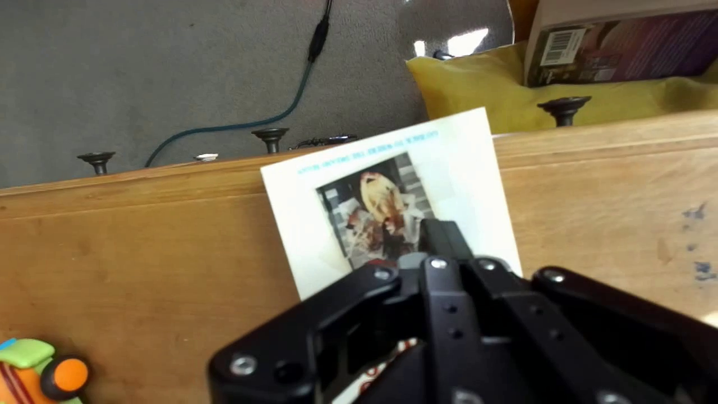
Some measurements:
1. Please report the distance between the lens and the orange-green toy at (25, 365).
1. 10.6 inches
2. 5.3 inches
1. 10.6 inches
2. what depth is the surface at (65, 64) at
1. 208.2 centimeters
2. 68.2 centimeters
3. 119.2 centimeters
3. 119.2 centimeters
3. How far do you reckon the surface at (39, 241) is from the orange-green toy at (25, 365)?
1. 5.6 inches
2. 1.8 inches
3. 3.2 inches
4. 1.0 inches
3. 3.2 inches
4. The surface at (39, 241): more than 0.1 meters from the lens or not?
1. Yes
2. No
1. Yes
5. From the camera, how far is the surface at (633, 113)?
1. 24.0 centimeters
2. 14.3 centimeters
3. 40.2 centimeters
3. 40.2 centimeters
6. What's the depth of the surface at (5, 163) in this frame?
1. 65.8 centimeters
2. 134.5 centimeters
2. 134.5 centimeters
